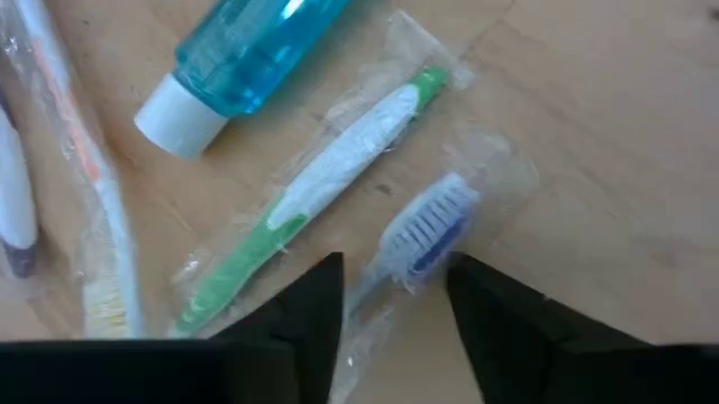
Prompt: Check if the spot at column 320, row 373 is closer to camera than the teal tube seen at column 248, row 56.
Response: yep

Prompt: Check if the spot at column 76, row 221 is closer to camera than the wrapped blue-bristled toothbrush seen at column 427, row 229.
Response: nope

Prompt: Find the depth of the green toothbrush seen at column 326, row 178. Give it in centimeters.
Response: 9.7

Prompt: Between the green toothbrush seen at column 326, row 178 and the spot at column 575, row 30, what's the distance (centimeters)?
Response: 7.4

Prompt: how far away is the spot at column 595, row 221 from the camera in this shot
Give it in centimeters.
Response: 9.0

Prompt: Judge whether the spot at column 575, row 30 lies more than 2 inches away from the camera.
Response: yep

